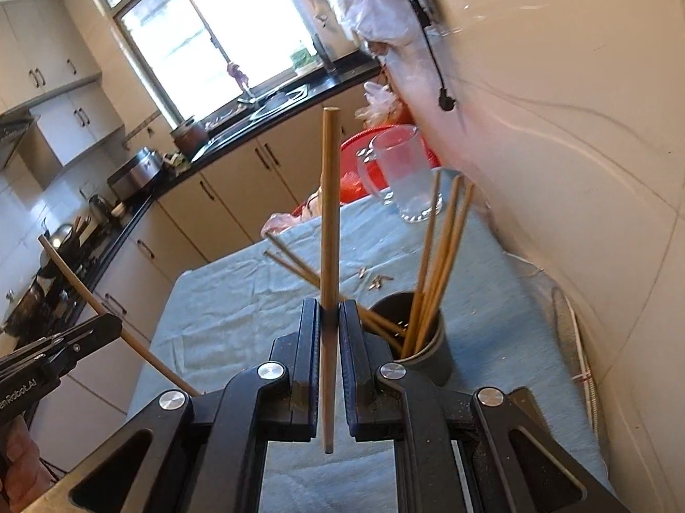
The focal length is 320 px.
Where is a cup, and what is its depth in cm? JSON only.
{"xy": [400, 153], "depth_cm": 46.4}
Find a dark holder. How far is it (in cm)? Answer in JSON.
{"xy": [434, 361], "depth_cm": 26.5}
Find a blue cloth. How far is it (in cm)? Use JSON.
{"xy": [224, 315], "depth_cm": 57.7}
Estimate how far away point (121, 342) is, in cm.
109.0
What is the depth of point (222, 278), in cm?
68.6
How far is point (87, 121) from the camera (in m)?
1.550
